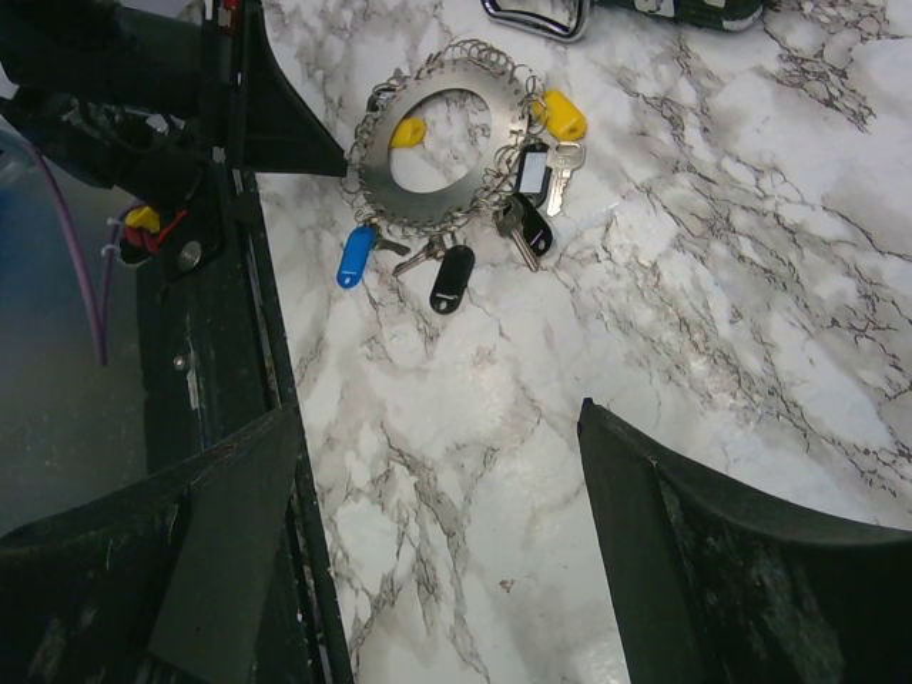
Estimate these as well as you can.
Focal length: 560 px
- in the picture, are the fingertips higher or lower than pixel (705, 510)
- Higher
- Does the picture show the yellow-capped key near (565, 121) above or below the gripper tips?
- Above
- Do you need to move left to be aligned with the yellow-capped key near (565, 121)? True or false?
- False
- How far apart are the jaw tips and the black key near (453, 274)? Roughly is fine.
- 9in
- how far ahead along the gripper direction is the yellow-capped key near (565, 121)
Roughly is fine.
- 10in
